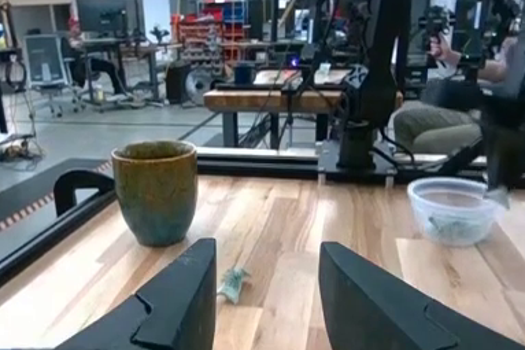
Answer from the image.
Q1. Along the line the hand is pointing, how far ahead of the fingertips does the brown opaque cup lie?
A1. 37.8 centimeters

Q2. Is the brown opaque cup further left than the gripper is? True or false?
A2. True

